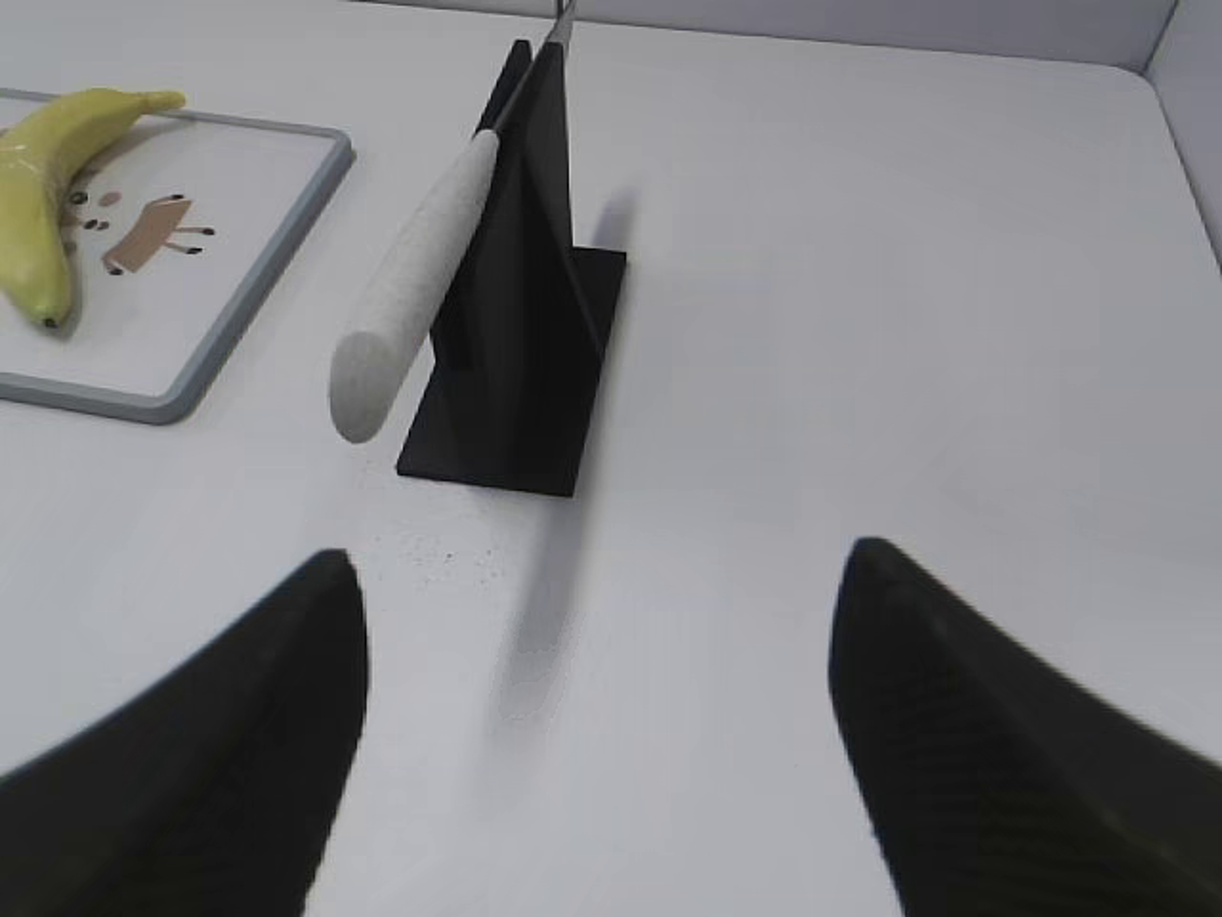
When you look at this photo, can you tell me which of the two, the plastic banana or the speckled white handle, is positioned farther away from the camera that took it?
The plastic banana.
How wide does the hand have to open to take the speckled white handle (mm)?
Roughly 21 mm.
